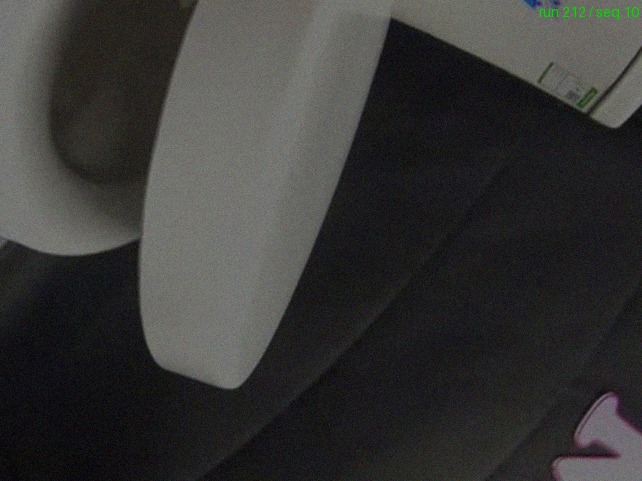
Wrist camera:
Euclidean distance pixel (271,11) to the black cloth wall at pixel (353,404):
690 mm
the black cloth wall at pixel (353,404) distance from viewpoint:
714 mm
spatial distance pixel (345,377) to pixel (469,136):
482 mm
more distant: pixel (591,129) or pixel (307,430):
pixel (591,129)
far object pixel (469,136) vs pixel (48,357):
pixel (469,136)
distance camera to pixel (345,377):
723 mm
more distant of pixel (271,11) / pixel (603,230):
pixel (603,230)
